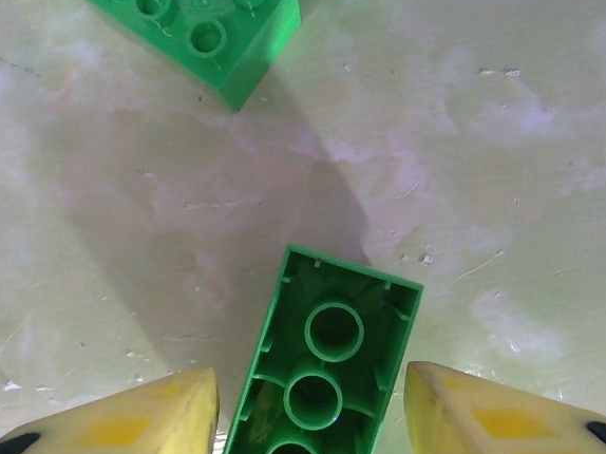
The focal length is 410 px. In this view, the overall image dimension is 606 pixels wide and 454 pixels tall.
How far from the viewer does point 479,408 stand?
2.74 inches

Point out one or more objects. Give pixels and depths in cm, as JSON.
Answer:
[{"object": "green brick", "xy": [327, 335], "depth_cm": 9.4}]

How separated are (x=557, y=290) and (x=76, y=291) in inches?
5.27

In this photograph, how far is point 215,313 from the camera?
115 mm

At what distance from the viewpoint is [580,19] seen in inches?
4.32

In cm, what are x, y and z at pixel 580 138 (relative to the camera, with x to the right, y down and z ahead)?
(7.5, -2.4, 10.9)

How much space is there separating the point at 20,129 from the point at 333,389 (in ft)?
0.378

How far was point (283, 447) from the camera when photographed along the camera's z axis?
9.4 cm

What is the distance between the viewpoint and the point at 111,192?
0.118m

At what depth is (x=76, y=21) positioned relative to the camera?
0.120m

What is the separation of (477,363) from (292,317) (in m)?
0.053

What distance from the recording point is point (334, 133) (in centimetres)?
11.4

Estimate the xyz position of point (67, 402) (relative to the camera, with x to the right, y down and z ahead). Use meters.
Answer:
(-0.068, 0.051, 0.118)

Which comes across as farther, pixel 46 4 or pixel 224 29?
pixel 46 4

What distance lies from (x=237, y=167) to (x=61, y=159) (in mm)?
52

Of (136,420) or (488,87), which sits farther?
(488,87)

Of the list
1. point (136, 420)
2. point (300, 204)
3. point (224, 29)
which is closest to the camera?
point (136, 420)

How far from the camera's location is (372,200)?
0.113 m
